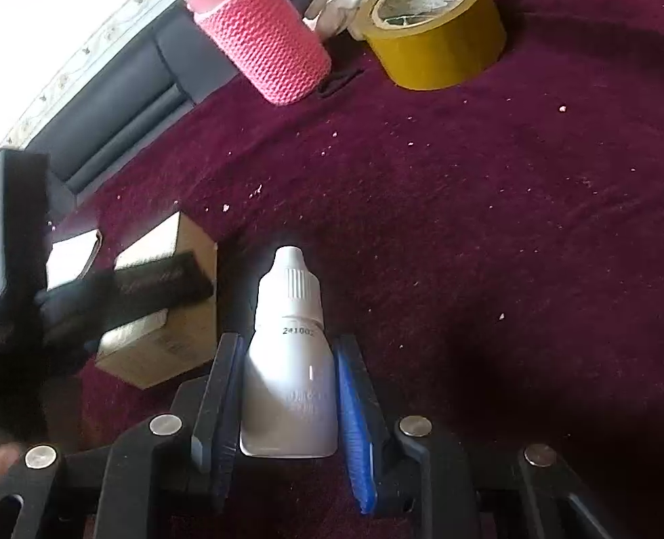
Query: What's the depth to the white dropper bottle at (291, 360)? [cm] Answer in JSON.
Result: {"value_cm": 10.7}
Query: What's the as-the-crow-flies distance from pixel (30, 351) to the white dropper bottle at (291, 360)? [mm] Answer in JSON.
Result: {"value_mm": 98}
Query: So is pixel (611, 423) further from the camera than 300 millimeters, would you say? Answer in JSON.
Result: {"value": false}
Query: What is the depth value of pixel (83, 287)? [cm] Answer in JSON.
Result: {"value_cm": 14.6}
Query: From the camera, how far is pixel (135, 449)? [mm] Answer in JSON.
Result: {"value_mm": 68}
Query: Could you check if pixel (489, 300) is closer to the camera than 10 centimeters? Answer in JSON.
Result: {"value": false}
